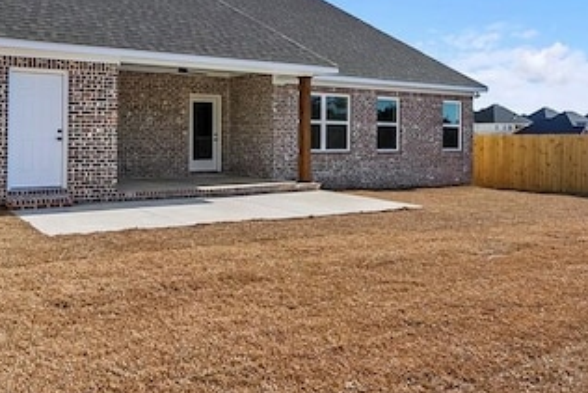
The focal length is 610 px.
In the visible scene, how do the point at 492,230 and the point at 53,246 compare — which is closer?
the point at 53,246

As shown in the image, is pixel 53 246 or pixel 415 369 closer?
pixel 415 369

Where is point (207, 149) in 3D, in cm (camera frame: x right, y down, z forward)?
(-233, -125, 1618)

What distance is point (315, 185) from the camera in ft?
47.9

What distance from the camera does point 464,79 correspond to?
19.3 meters

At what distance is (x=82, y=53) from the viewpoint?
10635 millimetres

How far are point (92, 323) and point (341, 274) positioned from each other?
2746 mm

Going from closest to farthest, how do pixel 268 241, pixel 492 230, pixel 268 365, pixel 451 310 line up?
pixel 268 365, pixel 451 310, pixel 268 241, pixel 492 230

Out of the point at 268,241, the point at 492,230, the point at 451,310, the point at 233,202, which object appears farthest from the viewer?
the point at 233,202

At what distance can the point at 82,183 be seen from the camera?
1122cm

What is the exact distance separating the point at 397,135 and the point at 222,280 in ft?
40.9

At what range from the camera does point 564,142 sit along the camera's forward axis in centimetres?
1872

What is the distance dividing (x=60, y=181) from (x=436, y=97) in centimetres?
1164

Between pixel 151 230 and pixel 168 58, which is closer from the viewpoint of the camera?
pixel 151 230

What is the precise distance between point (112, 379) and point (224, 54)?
9.74 m

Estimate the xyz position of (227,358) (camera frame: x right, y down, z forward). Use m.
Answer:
(-0.44, 1.03, 4.09)

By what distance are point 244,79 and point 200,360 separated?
12349 mm

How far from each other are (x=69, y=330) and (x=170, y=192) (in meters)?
7.91

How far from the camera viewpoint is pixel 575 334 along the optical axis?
4.93m

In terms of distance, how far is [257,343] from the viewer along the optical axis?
439 cm

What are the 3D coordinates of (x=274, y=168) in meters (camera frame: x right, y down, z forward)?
(-0.50, -0.70, 14.91)

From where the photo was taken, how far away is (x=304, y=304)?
541 cm

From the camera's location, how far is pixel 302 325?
15.9 feet
